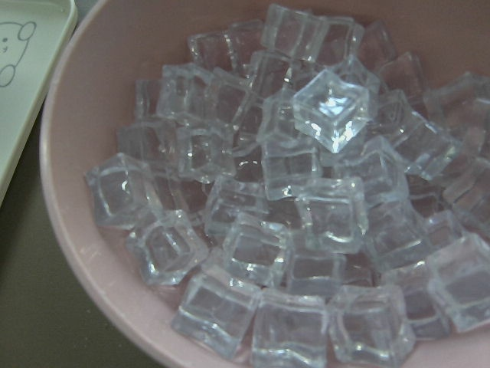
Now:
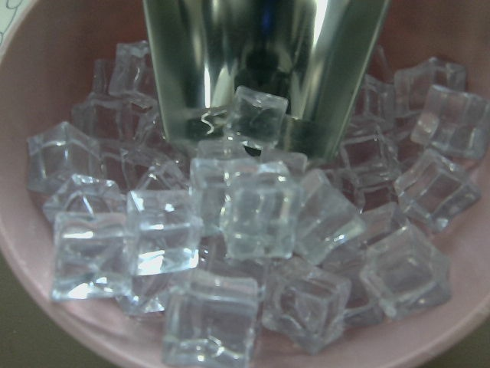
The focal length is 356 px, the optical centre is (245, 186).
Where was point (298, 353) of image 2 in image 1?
out of view
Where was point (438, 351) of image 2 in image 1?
out of view
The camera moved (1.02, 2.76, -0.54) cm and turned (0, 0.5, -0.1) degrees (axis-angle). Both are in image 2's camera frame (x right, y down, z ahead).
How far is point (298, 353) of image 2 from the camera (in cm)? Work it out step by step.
Same point in image 1: out of view, so can't triangulate
Estimated depth ≈ 10.8 cm
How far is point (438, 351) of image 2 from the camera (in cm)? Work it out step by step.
Same point in image 1: out of view, so can't triangulate
Estimated depth ≈ 9.2 cm
